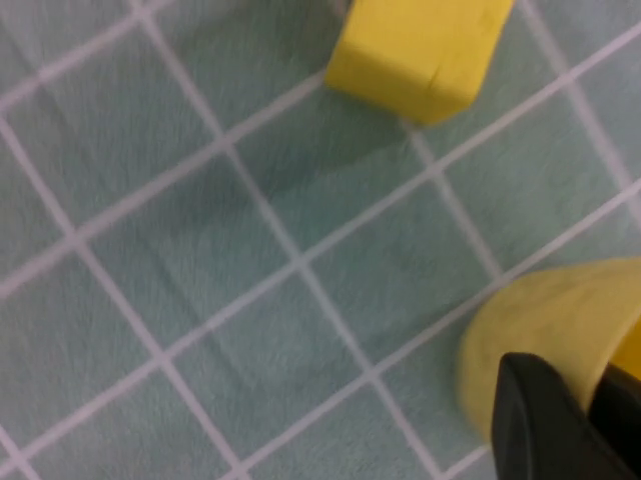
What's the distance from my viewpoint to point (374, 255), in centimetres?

19.2

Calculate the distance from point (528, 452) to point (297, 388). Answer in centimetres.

11.7

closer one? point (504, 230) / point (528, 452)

point (528, 452)

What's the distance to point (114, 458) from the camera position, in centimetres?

18.3

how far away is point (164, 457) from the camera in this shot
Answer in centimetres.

18.5

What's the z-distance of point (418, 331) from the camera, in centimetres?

19.3

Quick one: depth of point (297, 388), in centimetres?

18.9

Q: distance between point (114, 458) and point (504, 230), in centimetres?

13.9

